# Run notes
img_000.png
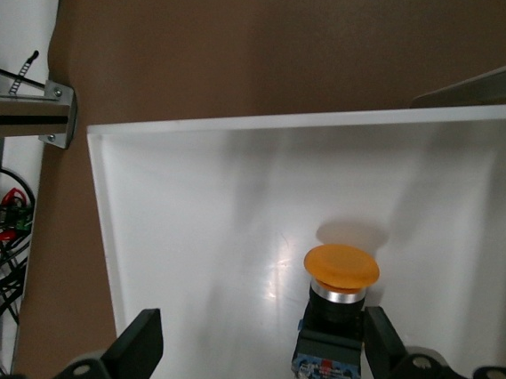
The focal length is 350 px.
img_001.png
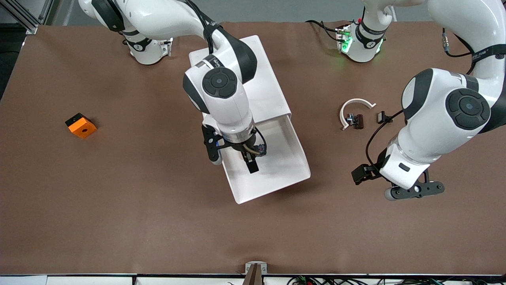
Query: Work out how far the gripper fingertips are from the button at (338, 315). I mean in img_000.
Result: Distance is 1.6 inches.
